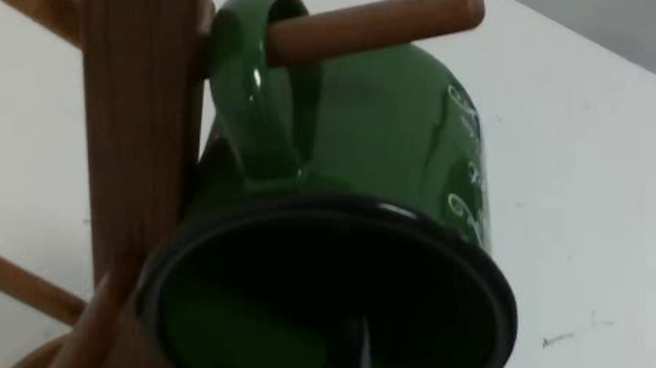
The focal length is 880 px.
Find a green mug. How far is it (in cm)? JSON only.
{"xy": [338, 198], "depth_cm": 18.4}
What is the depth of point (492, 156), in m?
0.570
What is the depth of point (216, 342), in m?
0.239
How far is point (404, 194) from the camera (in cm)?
19.1
